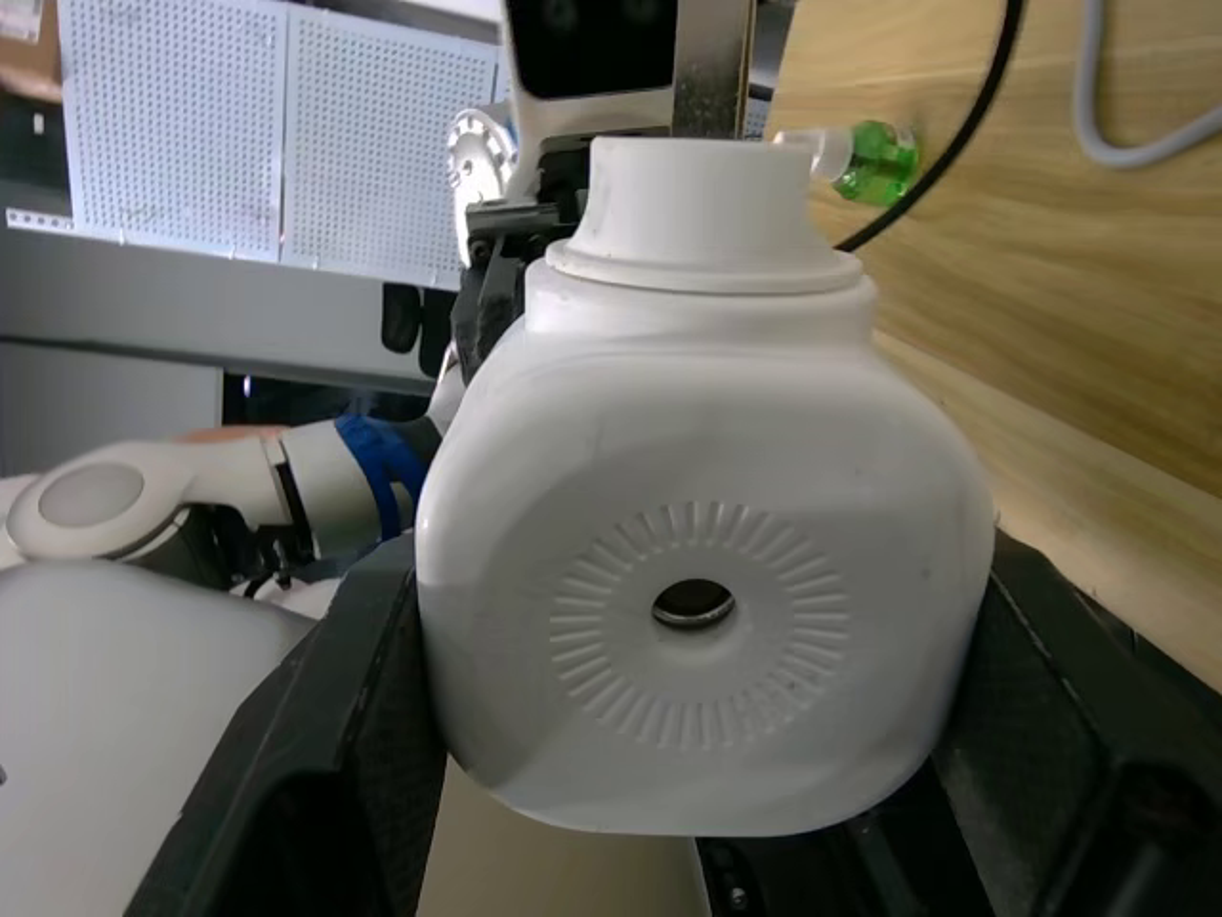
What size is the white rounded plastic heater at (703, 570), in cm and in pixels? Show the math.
Actual span ~ 7.2 cm
Endpoints: (695, 833), (718, 141)
Span in pixels = sqrt((718 - 695)**2 + (833 - 141)**2) = 692 px
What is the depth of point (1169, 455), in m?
0.244
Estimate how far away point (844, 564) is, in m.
0.071
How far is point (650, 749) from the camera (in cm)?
8.0
